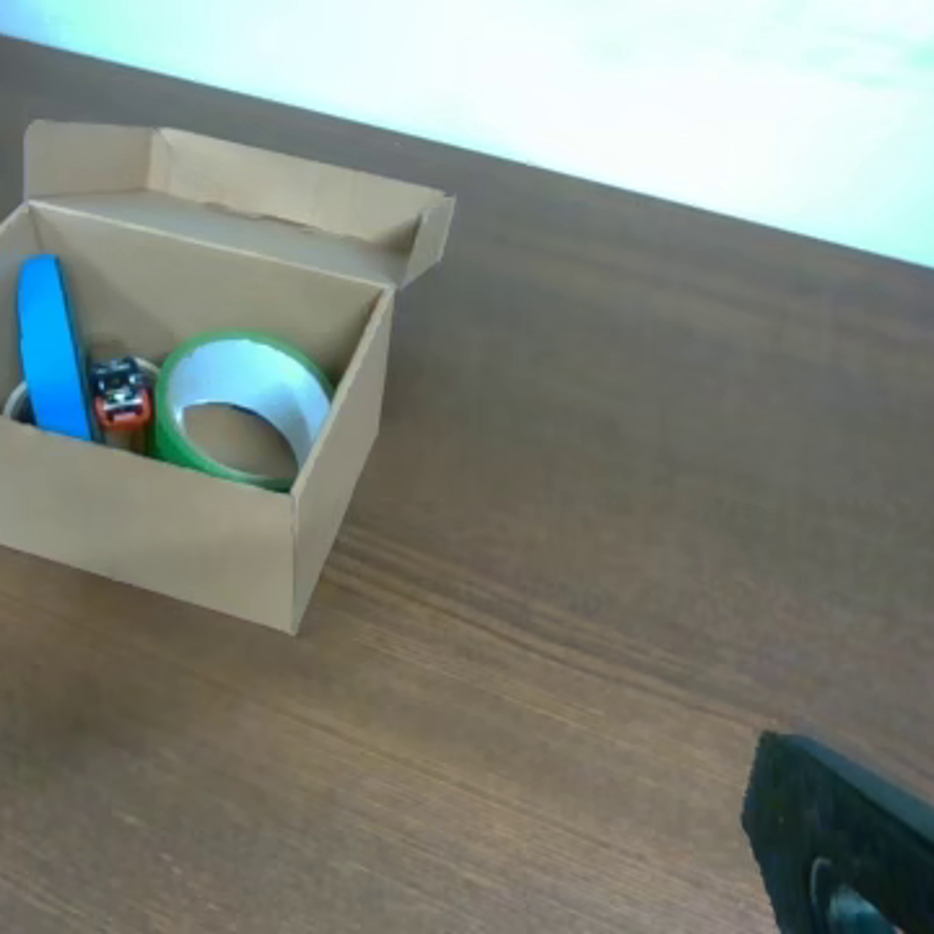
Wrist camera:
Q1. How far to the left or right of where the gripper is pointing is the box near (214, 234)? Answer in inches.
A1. Relative to the jaws, the side-to-side position of the box near (214, 234) is 2.9 inches to the left.

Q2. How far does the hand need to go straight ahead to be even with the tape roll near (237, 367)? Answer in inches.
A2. To be level with the tape roll near (237, 367), the gripper must still advance 12.9 inches.

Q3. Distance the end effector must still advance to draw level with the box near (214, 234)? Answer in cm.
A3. For the fingertips to be even with the box near (214, 234), the arm must advance 37.1 centimetres.

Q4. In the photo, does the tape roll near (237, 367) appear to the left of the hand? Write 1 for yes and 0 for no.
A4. 1

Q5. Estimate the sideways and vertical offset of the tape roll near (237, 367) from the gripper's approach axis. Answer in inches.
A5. The sideways and vertical offset from the gripper's axis to the tape roll near (237, 367) is 2.3 inches to the left and 2.3 inches down.

